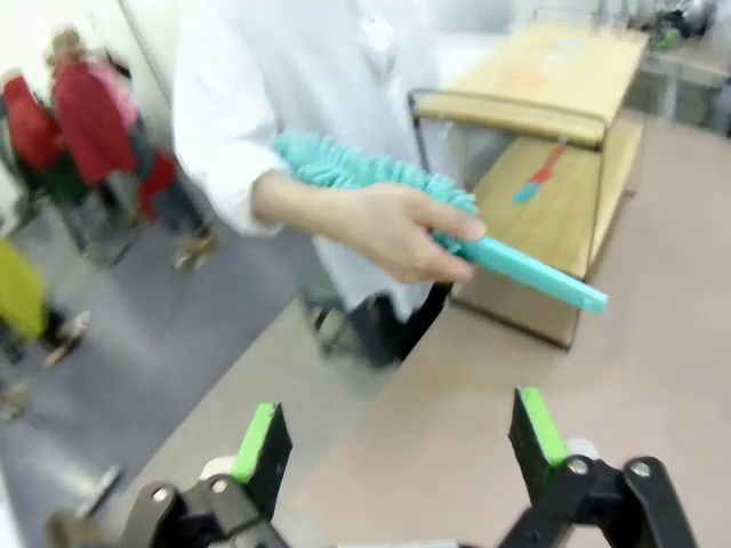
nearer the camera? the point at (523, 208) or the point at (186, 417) the point at (523, 208)
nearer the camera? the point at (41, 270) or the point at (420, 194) the point at (420, 194)
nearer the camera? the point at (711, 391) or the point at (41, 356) the point at (711, 391)
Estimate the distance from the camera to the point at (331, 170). roughly 16.2 inches
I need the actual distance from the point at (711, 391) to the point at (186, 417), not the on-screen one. roughly 74.7 inches
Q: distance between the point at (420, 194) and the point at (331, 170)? roughly 4.8 inches
